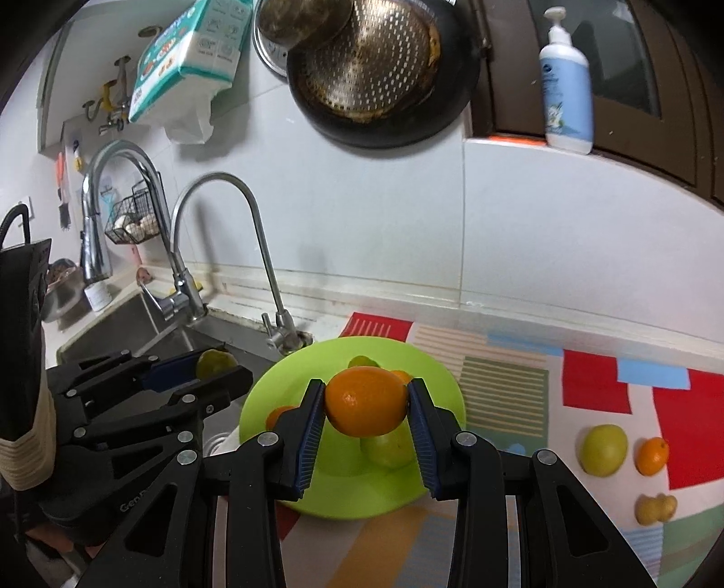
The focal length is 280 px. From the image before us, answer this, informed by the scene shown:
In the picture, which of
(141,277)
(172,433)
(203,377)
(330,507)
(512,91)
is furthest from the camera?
(141,277)

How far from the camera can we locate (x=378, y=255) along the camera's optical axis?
0.371 m

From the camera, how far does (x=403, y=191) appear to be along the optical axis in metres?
0.307

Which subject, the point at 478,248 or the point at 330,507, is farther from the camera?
the point at 478,248

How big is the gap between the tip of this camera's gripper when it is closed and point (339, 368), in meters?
0.193

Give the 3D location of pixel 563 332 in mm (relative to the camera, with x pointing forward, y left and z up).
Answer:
(286, -247, -27)

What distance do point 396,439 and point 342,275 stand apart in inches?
10.75

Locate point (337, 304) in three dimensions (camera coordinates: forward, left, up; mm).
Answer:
(427, 44, 10)

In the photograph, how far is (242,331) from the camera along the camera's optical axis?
449 mm

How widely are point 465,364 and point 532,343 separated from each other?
0.096 metres

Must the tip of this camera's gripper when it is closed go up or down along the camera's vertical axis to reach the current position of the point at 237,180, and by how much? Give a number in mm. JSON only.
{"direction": "up", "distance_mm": 176}

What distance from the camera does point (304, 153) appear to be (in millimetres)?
329

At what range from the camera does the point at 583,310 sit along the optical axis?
0.899ft

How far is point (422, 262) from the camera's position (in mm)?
347

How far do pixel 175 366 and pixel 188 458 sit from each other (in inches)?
4.11

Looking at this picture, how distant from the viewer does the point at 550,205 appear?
238 millimetres

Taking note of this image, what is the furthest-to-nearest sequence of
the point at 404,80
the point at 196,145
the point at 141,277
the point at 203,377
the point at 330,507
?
the point at 141,277 > the point at 196,145 > the point at 404,80 > the point at 330,507 > the point at 203,377

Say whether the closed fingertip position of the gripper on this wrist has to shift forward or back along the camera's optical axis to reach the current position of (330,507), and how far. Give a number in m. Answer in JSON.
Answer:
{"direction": "forward", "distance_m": 0.045}

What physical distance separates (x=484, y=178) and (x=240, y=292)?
47.8 cm

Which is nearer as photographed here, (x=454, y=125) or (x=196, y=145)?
(x=454, y=125)

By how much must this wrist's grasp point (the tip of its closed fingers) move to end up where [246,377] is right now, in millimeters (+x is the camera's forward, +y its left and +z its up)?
(24, 72, -3)

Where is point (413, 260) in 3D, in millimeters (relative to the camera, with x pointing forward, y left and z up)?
(351, -62, 65)

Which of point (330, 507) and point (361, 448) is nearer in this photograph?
point (330, 507)

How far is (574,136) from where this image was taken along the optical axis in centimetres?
18.8

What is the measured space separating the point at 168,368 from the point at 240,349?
11.40 inches

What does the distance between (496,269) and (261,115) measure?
39.2 cm

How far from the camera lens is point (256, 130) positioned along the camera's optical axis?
0.335 meters
